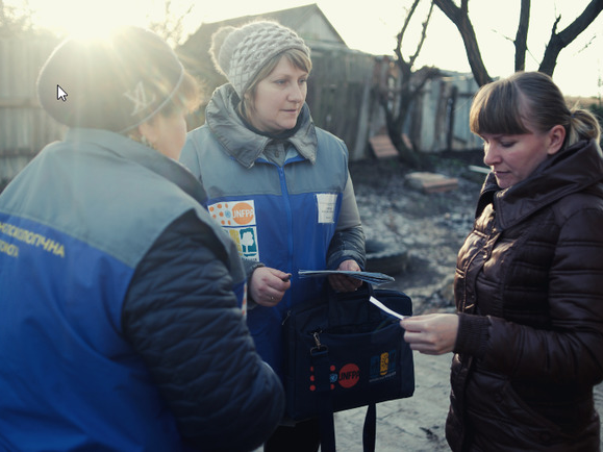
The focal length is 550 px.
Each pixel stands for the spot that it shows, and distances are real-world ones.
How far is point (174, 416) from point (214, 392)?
130mm

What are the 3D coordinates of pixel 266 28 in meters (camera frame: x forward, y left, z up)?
(2.24, 0.15, 0.81)

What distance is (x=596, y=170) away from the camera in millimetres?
1581

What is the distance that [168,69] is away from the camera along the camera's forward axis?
4.31ft

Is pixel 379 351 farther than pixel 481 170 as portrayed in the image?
No

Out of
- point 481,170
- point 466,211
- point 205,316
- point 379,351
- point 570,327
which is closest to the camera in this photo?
point 205,316

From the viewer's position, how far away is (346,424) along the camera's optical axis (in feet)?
11.0

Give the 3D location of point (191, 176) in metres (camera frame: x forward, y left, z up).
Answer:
(1.35, 0.27, 0.12)

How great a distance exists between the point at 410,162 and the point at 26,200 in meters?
13.1

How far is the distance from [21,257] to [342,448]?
240cm

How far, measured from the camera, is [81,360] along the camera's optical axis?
44.8 inches

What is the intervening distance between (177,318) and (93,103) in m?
0.53

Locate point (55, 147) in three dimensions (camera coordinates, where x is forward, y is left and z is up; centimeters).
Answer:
(128, 58, 18)

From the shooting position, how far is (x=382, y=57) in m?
14.1

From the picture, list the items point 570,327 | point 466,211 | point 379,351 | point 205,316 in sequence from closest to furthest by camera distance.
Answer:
point 205,316 → point 570,327 → point 379,351 → point 466,211

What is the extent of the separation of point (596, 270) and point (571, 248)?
0.08 meters

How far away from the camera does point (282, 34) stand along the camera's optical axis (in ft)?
7.30

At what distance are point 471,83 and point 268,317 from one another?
17.8 meters

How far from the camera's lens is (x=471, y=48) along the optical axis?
4226 mm

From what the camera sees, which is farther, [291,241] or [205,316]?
[291,241]

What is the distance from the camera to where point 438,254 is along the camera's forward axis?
7928 millimetres

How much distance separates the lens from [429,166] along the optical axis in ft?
46.2
